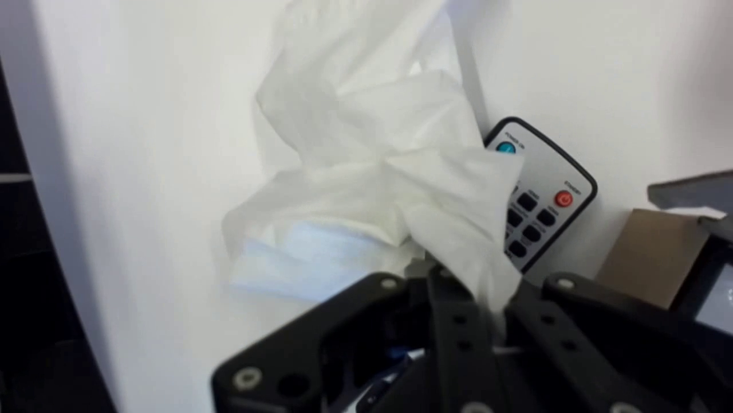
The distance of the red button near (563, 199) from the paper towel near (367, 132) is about 10.2 centimetres.
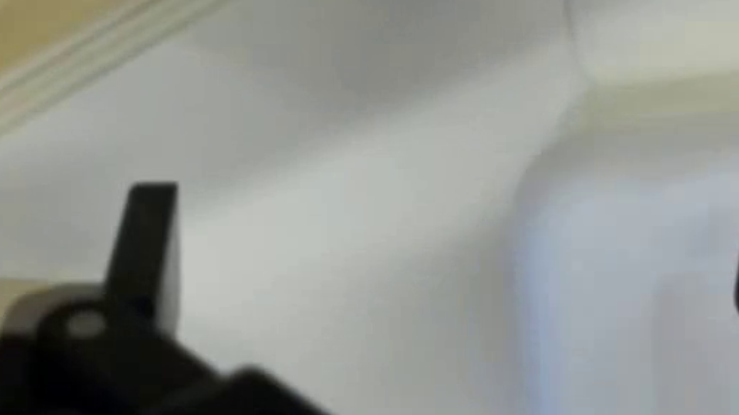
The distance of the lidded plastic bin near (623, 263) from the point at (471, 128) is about 5.7 centimetres.
